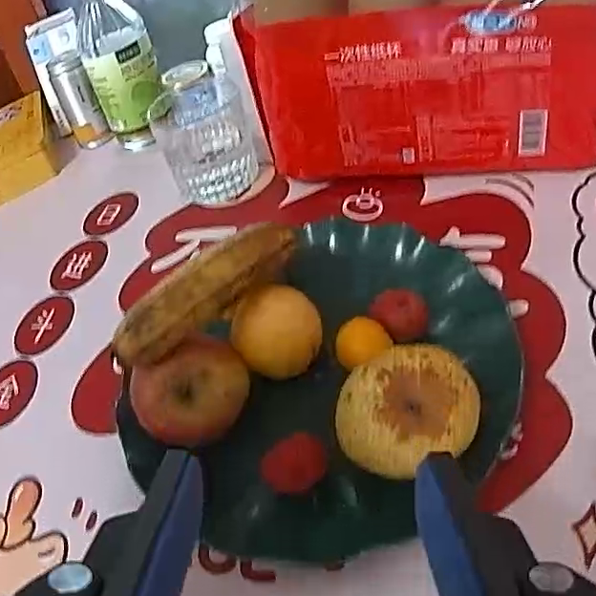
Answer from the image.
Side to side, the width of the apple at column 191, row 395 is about 6.7 centimeters.
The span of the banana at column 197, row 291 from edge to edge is 3.3 centimeters.
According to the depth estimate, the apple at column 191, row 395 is 30.4 centimeters from the camera.
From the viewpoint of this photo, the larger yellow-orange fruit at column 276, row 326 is 32.7 centimeters away.
